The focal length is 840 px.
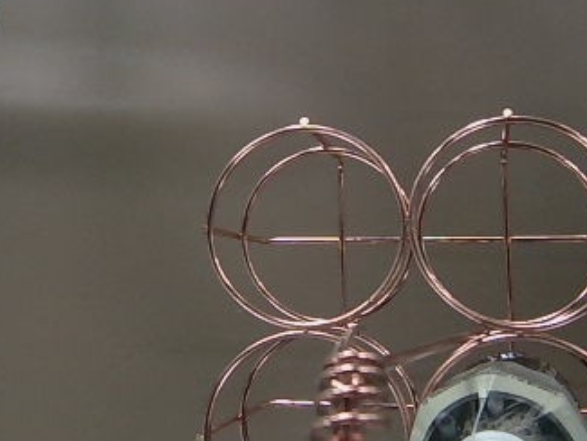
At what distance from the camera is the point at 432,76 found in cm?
58.1

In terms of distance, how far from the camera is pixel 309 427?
0.568 meters

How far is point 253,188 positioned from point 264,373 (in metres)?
0.126

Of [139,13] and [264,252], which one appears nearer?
[264,252]

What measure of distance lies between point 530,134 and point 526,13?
0.281ft

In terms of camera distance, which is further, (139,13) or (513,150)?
(139,13)

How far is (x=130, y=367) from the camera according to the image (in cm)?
59.7

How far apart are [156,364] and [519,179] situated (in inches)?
10.95

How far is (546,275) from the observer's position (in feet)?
1.810

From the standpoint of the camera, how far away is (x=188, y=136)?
609mm

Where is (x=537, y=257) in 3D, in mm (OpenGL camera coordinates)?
(159, -24, -554)

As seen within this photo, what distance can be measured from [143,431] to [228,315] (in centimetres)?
9.8

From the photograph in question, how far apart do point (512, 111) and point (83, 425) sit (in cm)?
36.6

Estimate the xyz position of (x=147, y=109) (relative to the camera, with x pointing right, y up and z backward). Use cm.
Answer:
(-10.9, 8.2, -61.8)

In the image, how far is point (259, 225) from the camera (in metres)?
0.592

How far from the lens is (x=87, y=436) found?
0.597 metres

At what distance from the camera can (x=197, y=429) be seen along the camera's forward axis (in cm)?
58.4

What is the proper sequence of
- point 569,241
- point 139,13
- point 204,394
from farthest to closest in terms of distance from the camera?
point 139,13, point 204,394, point 569,241

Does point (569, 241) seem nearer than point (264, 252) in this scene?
Yes

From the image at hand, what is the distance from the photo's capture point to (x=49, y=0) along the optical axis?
0.644 m

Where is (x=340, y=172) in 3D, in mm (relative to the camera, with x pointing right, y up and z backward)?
(32, 33, -579)

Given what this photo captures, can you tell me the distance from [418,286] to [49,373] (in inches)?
10.53

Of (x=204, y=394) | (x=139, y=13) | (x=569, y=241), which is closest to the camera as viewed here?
(x=569, y=241)
